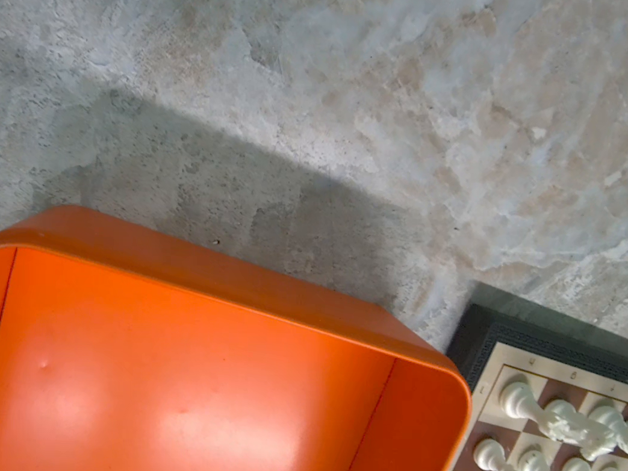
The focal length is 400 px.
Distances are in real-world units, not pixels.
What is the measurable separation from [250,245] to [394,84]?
0.302 ft

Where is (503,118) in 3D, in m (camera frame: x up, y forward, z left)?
(0.050, 0.212, -0.088)

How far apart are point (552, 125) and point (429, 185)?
0.07m

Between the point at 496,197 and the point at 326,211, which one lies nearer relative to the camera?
the point at 326,211

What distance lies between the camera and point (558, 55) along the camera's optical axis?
215mm

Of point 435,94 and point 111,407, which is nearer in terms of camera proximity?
point 111,407

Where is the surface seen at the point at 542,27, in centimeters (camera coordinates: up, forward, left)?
(8.7, 20.9, -10.2)

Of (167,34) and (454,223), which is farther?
(454,223)

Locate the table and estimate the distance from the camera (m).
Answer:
[253,56], 0.170 m

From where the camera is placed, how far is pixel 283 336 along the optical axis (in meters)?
0.19

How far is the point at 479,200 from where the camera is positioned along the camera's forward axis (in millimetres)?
217

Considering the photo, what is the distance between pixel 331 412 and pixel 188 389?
7.6 cm

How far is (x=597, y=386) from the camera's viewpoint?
0.24 m

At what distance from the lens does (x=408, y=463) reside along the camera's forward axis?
181 millimetres

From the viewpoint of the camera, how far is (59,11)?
0.14 m

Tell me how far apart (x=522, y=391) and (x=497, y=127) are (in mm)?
124

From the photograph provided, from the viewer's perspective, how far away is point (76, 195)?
0.16m

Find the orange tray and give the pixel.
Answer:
(189,268)

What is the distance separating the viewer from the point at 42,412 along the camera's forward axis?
0.16 meters
